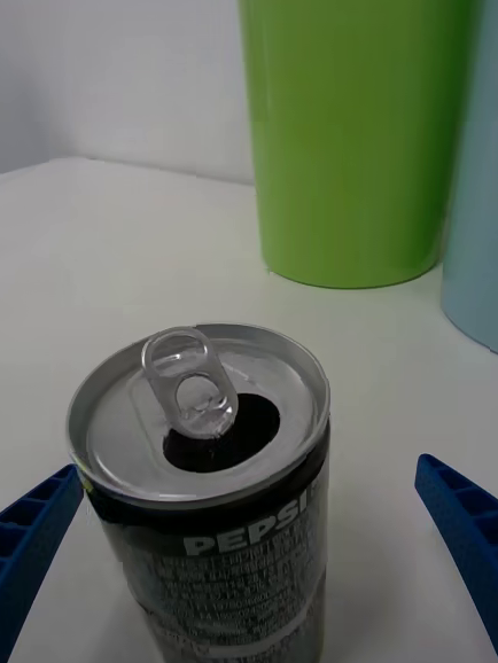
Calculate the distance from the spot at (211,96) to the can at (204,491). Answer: approx. 22.6 inches
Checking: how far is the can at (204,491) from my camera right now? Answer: approx. 2.8 inches
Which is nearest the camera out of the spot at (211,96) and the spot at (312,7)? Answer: the spot at (312,7)
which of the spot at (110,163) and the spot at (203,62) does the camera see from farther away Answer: the spot at (110,163)
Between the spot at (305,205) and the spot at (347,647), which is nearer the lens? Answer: the spot at (347,647)
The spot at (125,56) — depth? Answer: approx. 24.2 inches
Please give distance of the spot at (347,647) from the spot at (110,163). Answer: approx. 30.5 inches
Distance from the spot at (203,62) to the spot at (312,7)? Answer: approx. 13.3 inches
